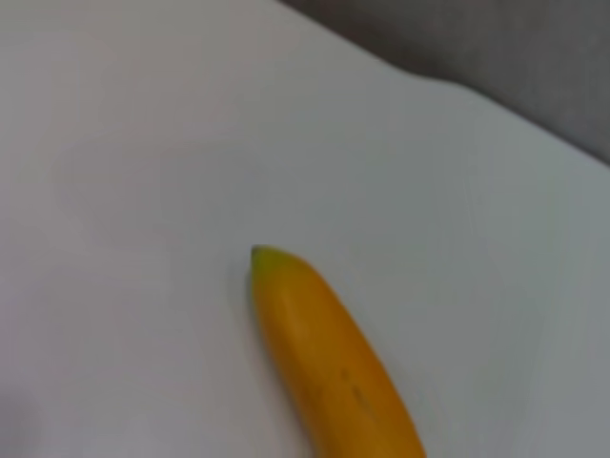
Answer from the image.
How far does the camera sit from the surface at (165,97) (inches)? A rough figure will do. 13
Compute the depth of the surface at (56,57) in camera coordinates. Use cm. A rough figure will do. 32
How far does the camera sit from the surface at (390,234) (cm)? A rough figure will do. 31
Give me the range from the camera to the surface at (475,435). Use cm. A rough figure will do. 25
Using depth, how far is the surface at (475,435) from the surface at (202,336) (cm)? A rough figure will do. 13
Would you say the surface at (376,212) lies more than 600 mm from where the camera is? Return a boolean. false
